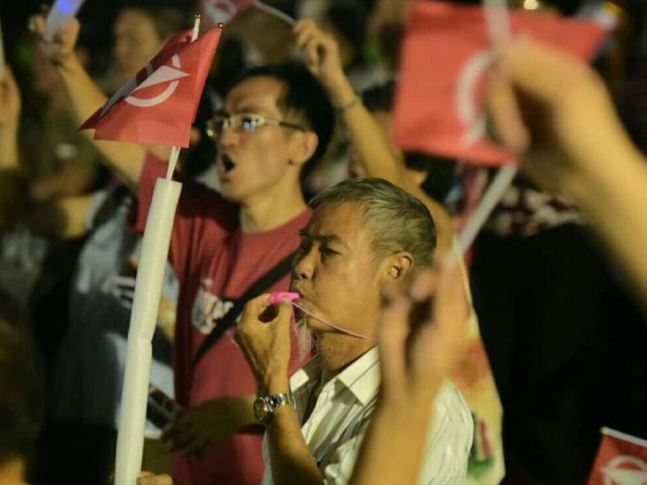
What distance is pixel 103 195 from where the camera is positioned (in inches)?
174

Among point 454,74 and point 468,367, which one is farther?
point 468,367

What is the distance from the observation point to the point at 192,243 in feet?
12.0

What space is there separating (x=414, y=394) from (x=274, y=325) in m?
1.04

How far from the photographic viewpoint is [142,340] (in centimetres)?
229

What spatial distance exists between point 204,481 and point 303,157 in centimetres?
112

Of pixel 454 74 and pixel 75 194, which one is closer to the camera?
pixel 454 74

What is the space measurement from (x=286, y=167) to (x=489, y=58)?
7.39 feet

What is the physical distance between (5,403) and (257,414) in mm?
795

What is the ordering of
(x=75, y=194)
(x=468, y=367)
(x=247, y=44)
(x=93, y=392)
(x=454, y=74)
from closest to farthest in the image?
(x=454, y=74)
(x=468, y=367)
(x=93, y=392)
(x=75, y=194)
(x=247, y=44)

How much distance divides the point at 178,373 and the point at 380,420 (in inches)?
90.2

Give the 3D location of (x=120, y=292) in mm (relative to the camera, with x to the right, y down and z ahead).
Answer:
(-756, 184, 4117)

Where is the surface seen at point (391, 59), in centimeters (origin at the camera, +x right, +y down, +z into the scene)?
(34, -91, 548)

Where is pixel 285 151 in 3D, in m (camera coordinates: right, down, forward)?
(-0.13, -0.30, 3.64)

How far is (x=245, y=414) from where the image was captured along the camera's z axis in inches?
124

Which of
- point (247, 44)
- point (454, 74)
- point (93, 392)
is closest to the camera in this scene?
point (454, 74)

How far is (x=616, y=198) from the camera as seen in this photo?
1083 mm

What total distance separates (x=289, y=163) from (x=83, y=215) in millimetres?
1152

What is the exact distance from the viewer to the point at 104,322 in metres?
4.16

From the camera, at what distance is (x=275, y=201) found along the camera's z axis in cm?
356

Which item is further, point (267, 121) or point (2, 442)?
point (267, 121)

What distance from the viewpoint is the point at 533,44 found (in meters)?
1.13

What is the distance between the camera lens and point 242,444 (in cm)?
314
